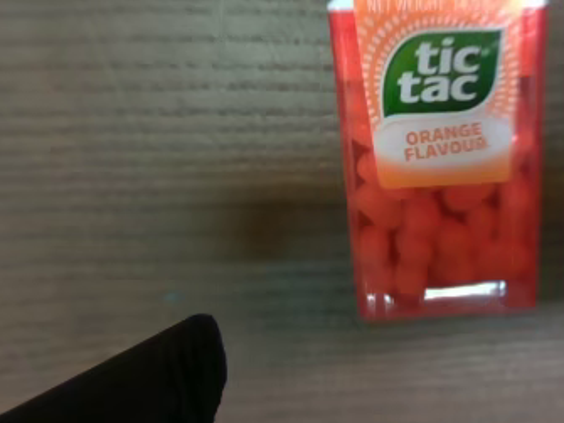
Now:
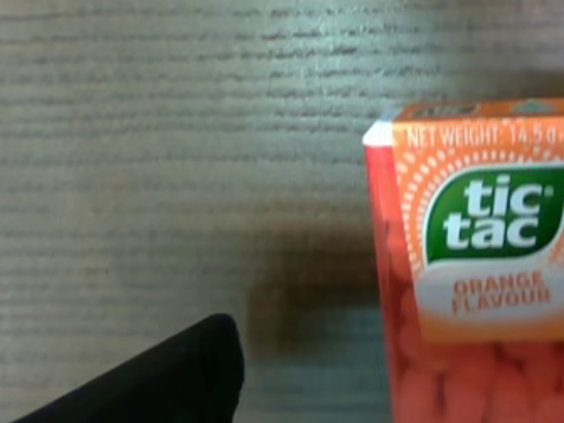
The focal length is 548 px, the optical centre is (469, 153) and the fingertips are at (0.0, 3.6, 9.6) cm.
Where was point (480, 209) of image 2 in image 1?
[428, 68]
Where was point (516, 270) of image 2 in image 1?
[458, 121]
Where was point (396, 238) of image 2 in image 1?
[356, 96]
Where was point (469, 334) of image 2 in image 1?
[420, 178]
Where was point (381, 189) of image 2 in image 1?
[343, 51]
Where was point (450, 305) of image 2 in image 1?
[403, 154]
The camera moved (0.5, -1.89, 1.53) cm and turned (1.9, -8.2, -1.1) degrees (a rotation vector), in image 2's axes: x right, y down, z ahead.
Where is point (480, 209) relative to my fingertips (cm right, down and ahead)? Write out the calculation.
Same point in image 1: (428, 68)
Lens distortion: small
With the camera's turn undone = (428, 68) rotated by (-1.9, 8.2, 1.1) degrees = (508, 87)
Shift in y = 87 - 209 = -122 px
Pixels from centre = 87 - 153 = -66 px
Depth = (focal length * move down - pixels from centre * move ahead) / shift = (548 * (-1.89) - (-66) * 1.53) / (-122) = (-1035.72 - (-100.98)) / (-122) = -934.74 / (-122) = 7.7 cm
Right of the camera = (x - centre x) * depth / focal length = (480 - 469) * 7.7 / 548 = 0.2 cm
Down from the camera = (y - centre y) * depth / focal length = (209 - 153) * 7.7 / 548 = 0.8 cm
From the fingertips = (right, down, depth) - fingertips = (0.2, 0.8, 7.7) - (0.0, 3.6, 9.6) = (0.2, -2.8, -1.9) cm
Between the fingers? no
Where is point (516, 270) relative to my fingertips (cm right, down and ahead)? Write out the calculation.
Same point in image 1: (458, 121)
Lens distortion: small
With the camera's turn undone = (458, 121) rotated by (-1.9, 8.2, 1.1) degrees = (537, 140)
Shift in y = 140 - 270 = -130 px
Pixels from centre = 140 - 153 = -13 px
Depth = (focal length * move down - pixels from centre * move ahead) / shift = (548 * (-1.89) - (-13) * 1.53) / (-130) = (-1035.72 - (-19.89)) / (-130) = -1015.83 / (-130) = 7.8 cm
Right of the camera = (x - centre x) * depth / focal length = (516 - 469) * 7.8 / 548 = 0.7 cm
Down from the camera = (y - centre y) * depth / focal length = (270 - 153) * 7.8 / 548 = 1.7 cm
From the fingertips = (right, down, depth) - fingertips = (0.7, 1.7, 7.8) - (0.0, 3.6, 9.6) = (0.7, -1.9, -1.8) cm
Between the fingers? no
